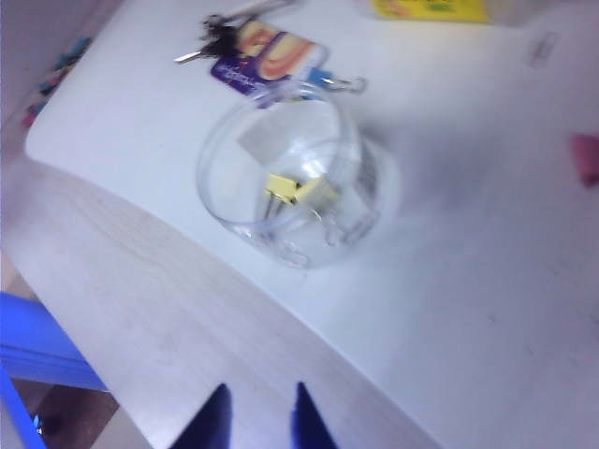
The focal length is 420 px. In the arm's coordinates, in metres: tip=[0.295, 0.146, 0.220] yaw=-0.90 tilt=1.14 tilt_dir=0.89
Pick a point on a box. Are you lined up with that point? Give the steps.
Box: pixel (370, 186)
Spot straight below the gripper: (414, 440)
Offset right in the picture ≈ -0.010 m
Offset up in the picture ≈ 0.148 m
Picture right, in the arm's axes = (cos(yaw), sin(yaw)) = (cos(-0.90), sin(-0.90)) = (0.622, -0.783)
Picture up, in the arm's axes = (-sin(yaw), cos(yaw)) = (0.783, 0.622)
Move = offset right * picture right + offset up * picture up = -0.010 * (0.622, -0.783) + 0.148 * (0.783, 0.622) = (0.110, 0.100) m
Target = tip + move = (0.295, 0.146) + (0.110, 0.100) = (0.405, 0.246) m
Distance to move = sqrt(0.110^2 + 0.100^2) = 0.149 m
Lined up (within 0.02 m)? 0.149 >= 0.02, so no
